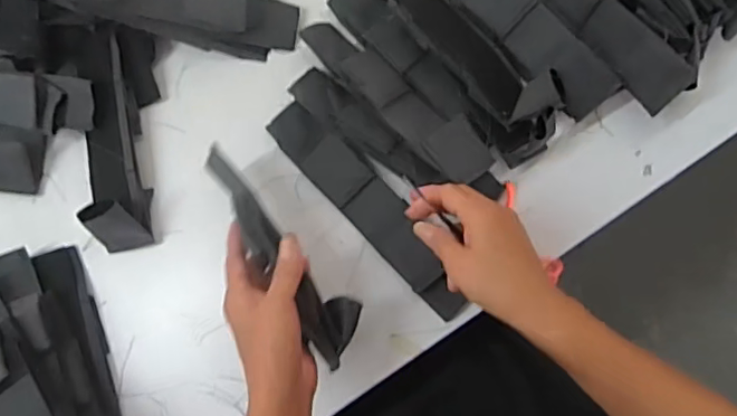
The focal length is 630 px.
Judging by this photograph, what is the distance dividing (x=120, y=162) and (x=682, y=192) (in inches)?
43.38

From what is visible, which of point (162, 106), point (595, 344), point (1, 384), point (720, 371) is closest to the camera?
point (595, 344)

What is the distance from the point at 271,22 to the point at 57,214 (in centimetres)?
26.0

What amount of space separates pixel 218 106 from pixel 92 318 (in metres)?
0.215

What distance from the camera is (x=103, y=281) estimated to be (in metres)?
0.553

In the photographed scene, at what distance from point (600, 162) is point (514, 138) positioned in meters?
0.082

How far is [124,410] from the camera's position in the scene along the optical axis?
0.533 m

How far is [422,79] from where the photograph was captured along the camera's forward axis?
21.10 inches

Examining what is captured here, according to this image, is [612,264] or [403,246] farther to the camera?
[612,264]

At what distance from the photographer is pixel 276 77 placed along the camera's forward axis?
22.49 inches

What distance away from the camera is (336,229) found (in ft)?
1.766

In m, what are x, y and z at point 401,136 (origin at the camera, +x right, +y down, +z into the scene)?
(0.027, -0.059, 0.517)

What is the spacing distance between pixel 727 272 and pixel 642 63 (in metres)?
0.911

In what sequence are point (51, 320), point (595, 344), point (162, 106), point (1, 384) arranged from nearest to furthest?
point (595, 344) < point (1, 384) < point (51, 320) < point (162, 106)

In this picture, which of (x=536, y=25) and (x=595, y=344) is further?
(x=536, y=25)

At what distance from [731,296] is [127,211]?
1162mm

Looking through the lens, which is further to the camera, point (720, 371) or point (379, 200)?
point (720, 371)

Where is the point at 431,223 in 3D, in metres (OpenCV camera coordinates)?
(0.046, 0.011, 0.460)

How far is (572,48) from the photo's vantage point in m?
0.513

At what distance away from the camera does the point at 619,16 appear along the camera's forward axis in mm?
504

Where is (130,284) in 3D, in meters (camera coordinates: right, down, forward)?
(-0.210, 0.067, 0.552)

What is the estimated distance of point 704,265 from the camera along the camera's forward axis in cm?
123.7

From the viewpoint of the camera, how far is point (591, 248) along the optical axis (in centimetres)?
125.5
